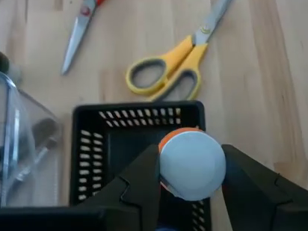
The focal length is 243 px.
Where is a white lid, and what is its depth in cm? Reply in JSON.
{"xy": [190, 164], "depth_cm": 9.7}
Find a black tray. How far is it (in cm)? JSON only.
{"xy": [96, 113], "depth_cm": 21.3}
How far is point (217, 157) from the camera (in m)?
0.10
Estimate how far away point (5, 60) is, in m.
0.25
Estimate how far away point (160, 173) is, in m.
0.10
